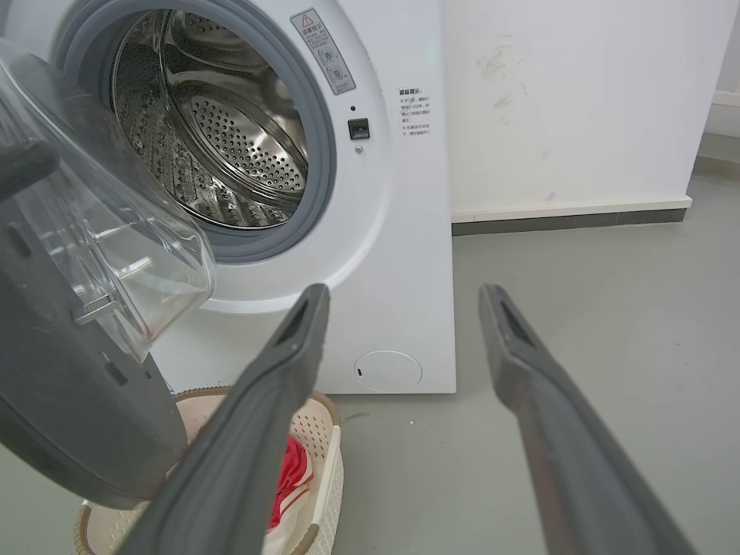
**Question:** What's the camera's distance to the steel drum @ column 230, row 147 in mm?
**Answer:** 860

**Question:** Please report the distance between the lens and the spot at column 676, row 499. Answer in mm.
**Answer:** 492

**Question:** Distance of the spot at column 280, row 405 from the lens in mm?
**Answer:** 82

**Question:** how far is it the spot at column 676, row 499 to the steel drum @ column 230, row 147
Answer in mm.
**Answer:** 1013

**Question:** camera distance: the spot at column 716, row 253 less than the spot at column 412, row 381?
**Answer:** No

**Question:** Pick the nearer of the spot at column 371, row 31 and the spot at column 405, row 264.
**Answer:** spot at column 371, row 31

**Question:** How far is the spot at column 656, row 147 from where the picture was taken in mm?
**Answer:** 906

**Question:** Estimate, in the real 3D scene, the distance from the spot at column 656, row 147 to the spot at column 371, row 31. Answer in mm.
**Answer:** 910

